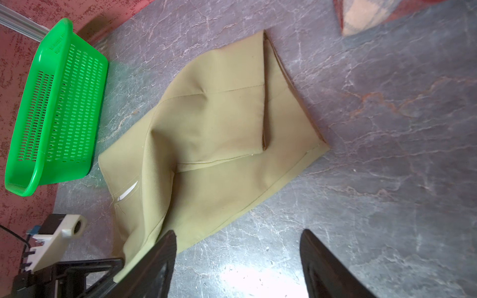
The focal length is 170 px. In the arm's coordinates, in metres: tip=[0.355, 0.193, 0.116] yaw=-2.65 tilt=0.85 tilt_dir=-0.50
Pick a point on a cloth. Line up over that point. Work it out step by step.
Cloth: at (227, 138)
Spot straight below the gripper: (284, 213)
Gap right in the picture ≈ -0.062 m
Gap up in the picture ≈ 0.083 m
Picture right, in the arm's axes = (cos(yaw), sin(yaw)) = (cos(-2.65), sin(-2.65)) = (-0.882, -0.472)
Picture up, in the arm's axes = (-sin(yaw), cos(yaw)) = (0.472, -0.882)
Move = gap right · picture right + gap up · picture up = -0.062 · (-0.882, -0.472) + 0.083 · (0.472, -0.882) = (0.094, -0.044) m
Target = tip + move = (0.355, 0.193) + (0.094, -0.044) = (0.449, 0.149) m
Distance to move = √(0.094² + (-0.044)²) = 0.104 m
Lined up before moving (within 0.02 m)? 0.104 ≥ 0.02, so no
